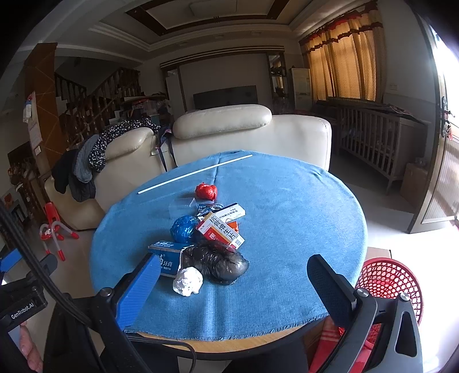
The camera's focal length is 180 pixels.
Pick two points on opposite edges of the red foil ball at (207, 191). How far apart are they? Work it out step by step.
Real span ≈ 7.2 cm
Opposite edges: (195, 189), (217, 193)
Span in the image = √((217 - 195)² + (193 - 189)²) = 22 px
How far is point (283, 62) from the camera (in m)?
3.477
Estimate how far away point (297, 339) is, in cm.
20.4
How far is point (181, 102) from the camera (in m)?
4.111
